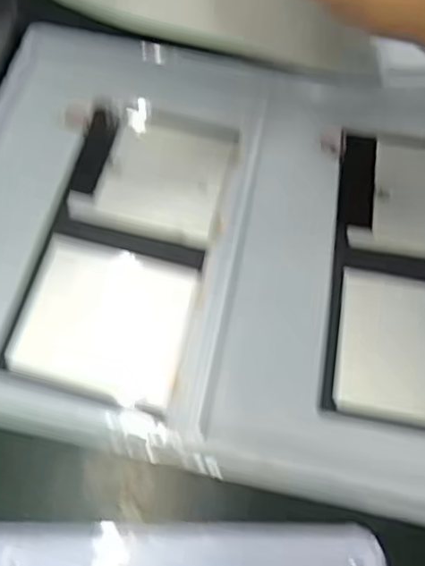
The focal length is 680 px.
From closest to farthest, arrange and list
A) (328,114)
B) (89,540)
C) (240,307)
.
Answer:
(89,540)
(240,307)
(328,114)

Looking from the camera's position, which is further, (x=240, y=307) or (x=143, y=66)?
(x=143, y=66)

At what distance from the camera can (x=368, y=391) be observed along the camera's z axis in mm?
349

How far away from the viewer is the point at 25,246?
380mm

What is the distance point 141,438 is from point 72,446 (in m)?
0.036

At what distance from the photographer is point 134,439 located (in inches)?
13.23

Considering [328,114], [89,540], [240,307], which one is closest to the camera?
[89,540]

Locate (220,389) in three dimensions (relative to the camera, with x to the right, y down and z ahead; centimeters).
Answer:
(0.3, 5.2, 34.3)

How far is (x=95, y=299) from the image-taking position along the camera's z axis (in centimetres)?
35.9

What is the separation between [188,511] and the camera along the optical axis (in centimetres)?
33.0

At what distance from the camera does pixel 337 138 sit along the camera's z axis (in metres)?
0.407

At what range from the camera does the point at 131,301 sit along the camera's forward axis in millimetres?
359

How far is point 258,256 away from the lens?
37.4cm

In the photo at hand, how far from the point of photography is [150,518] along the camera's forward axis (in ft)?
1.069

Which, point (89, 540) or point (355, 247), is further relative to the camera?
point (355, 247)

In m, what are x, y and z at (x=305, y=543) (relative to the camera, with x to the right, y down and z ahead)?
(0.040, 0.113, 0.309)

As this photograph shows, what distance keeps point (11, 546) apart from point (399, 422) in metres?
0.189

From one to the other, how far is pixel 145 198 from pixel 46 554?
0.627 feet

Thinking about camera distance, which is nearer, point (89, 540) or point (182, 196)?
point (89, 540)

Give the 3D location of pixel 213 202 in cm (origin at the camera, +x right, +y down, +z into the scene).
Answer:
(0.0, -4.7, 39.0)

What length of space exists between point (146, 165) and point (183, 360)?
12.2 cm

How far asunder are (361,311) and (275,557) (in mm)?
131
